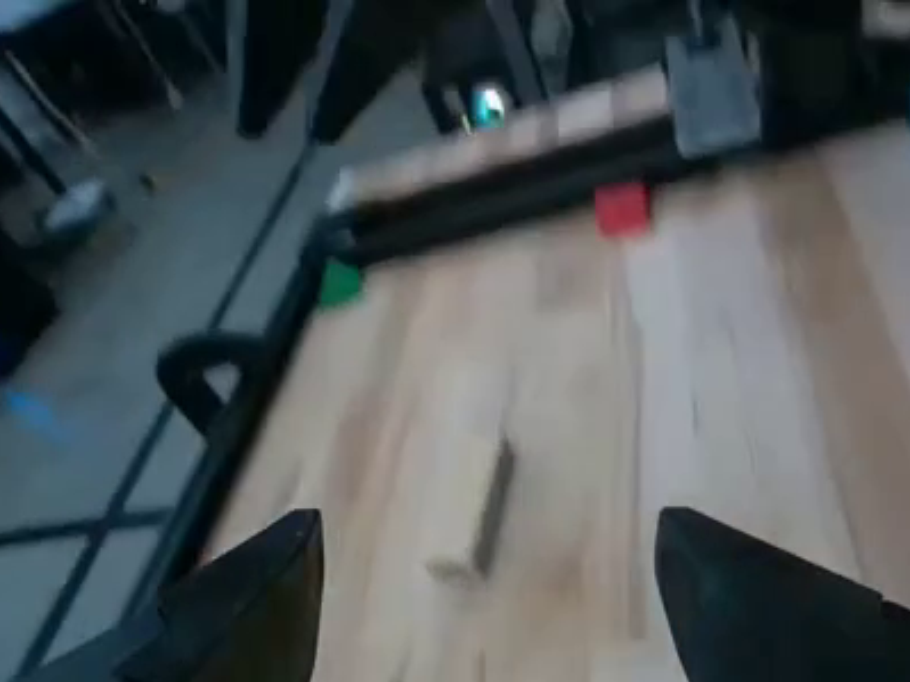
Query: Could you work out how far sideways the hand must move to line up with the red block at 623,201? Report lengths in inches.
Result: 4.7 inches to the right
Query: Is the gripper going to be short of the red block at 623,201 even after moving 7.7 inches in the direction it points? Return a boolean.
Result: True
